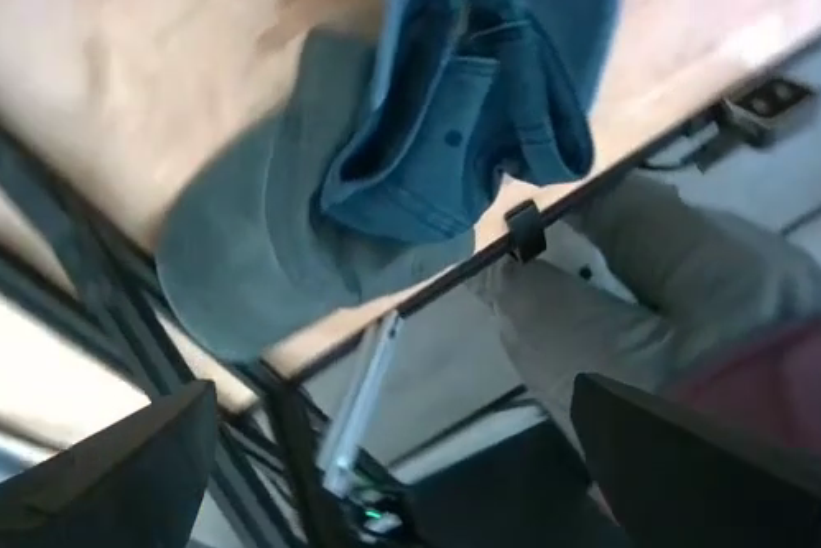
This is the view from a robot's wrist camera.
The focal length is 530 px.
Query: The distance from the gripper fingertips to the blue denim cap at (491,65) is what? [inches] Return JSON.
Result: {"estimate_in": 9.6}
